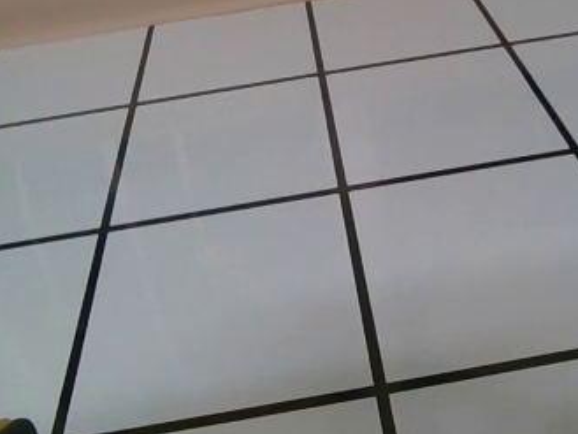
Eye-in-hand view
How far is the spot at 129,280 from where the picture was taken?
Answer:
approx. 10.7 inches
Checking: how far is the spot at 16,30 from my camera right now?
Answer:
approx. 18.5 inches
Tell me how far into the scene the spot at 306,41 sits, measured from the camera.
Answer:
approx. 15.7 inches
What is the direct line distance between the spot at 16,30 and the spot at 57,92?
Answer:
approx. 4.1 inches
